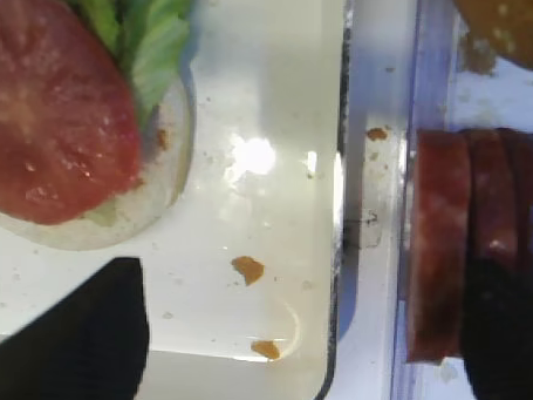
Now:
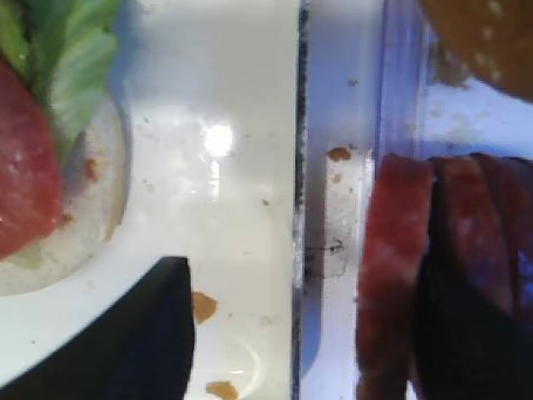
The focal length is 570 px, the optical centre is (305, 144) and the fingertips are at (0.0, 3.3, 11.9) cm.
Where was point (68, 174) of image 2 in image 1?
[143, 141]
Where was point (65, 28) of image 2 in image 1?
[147, 14]
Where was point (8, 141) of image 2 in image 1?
[99, 107]
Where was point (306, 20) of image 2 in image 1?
[350, 8]
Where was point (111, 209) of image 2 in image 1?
[176, 176]
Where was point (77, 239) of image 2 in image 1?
[147, 202]
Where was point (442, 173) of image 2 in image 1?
[469, 139]
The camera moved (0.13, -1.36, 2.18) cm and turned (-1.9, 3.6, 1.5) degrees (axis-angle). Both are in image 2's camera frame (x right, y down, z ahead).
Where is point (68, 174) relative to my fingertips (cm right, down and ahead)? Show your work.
Same point in image 1: (143, 141)
Lens distortion: small
Without the rotation = (143, 141) rotated by (1.9, -3.6, -1.5) degrees = (103, 127)
Disparity in y = 127 - 174 = -47 px
Pixels from centre = 127 - 144 = -17 px
Depth = (focal length * move down - pixels from centre * move ahead) / disparity = (570 * (-1.36) - (-17) * 2.18) / (-47) = (-775.2 - (-37.06)) / (-47) = -738.14 / (-47) = 15.7 cm
Right of the camera = (x - centre x) * depth / focal length = (68 - 305) * 15.7 / 570 = -6.5 cm
Down from the camera = (y - centre y) * depth / focal length = (174 - 144) * 15.7 / 570 = 0.8 cm
From the fingertips = (right, down, depth) - fingertips = (-6.5, 0.8, 15.7) - (0.0, 3.3, 11.9) = (-6.5, -2.5, 3.8) cm
Between the fingers? no
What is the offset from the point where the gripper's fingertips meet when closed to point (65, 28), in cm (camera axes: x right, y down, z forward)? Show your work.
Same point in image 1: (147, 14)
Lens distortion: small
Without the rotation = (147, 14) rotated by (1.9, -3.6, -1.5) degrees = (102, -4)
Disparity in x = 102 - 65 = 37 px
Pixels from centre = 102 - 305 = -203 px
Depth = (focal length * move right - pixels from centre * move ahead) / disparity = (570 * 0.13 - (-203) * 2.18) / 37 = (74.1 - (-442.54)) / 37 = 516.64 / 37 = 14.0 cm
Right of the camera = (x - centre x) * depth / focal length = (65 - 305) * 14.0 / 570 = -5.9 cm
Down from the camera = (y - centre y) * depth / focal length = (28 - 144) * 14.0 / 570 = -2.8 cm
From the fingertips = (right, down, depth) - fingertips = (-5.9, -2.8, 14.0) - (0.0, 3.3, 11.9) = (-5.9, -6.1, 2.1) cm
Between the fingers? no
